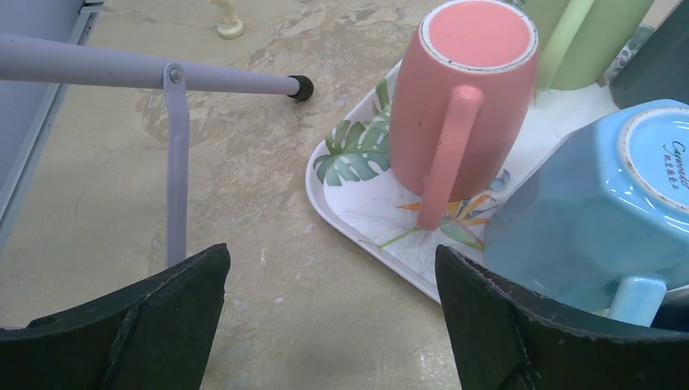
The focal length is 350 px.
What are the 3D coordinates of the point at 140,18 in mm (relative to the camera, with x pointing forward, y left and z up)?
(358, 218, 186)

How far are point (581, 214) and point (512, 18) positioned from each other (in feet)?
0.339

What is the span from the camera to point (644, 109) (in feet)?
0.435

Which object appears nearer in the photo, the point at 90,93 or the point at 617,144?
the point at 617,144

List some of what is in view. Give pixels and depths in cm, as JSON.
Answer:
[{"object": "worktop", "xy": [244, 204], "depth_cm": 25.3}, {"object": "pink mug", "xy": [464, 106], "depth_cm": 16.4}, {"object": "light blue mug", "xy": [585, 211], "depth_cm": 13.2}, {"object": "leaf-print tray", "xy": [321, 174], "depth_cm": 25.4}, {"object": "grey tripod leg", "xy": [147, 73], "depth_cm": 14.5}]

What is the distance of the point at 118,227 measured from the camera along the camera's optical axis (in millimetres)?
248

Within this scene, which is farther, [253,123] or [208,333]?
[253,123]

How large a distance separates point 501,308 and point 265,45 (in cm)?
32.2

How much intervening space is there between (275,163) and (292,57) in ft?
0.383

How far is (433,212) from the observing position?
19.1 centimetres

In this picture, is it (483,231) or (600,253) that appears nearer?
(600,253)

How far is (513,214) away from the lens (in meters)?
0.187

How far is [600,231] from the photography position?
0.131m

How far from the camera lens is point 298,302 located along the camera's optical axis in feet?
0.719

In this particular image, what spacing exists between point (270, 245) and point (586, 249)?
179 millimetres

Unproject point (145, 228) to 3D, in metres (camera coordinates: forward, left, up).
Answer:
(0.246, 0.146, -0.022)

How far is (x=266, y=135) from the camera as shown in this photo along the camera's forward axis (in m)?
0.280

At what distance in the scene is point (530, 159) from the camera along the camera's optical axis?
25.4cm
